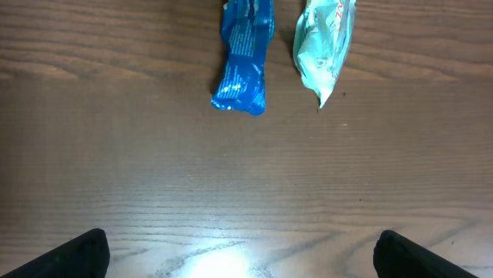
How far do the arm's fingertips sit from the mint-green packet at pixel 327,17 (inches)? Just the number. 10.4
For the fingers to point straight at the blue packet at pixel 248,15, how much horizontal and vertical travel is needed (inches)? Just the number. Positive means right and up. [0.3, 2.6]
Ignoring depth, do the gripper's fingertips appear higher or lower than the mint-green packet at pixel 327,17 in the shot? lower
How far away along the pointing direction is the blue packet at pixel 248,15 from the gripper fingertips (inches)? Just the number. 9.4
